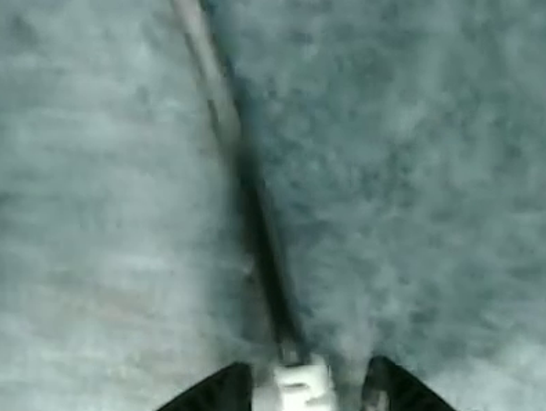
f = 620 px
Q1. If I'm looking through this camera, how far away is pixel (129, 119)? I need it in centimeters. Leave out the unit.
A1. 10.0

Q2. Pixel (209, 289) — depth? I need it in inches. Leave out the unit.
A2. 4.3

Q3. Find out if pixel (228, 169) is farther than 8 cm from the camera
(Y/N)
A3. Y.

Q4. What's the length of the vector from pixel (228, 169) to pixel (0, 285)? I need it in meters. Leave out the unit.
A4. 0.043

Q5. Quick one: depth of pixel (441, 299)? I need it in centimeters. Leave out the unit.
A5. 11.3

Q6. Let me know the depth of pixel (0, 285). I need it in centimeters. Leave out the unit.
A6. 10.7

